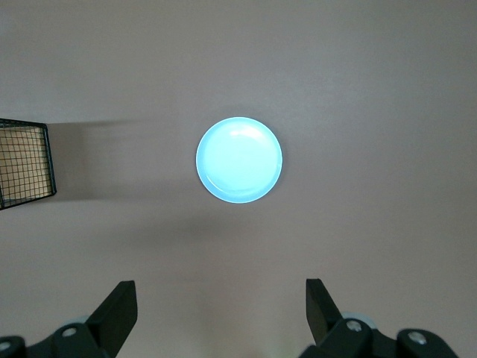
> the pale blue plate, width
184 mm
